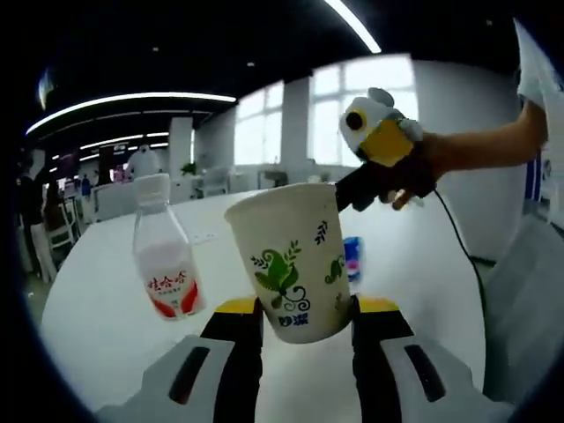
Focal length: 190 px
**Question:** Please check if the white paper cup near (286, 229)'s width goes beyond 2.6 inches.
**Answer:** no

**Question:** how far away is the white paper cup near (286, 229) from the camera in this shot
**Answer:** Looks like 8.2 centimetres.

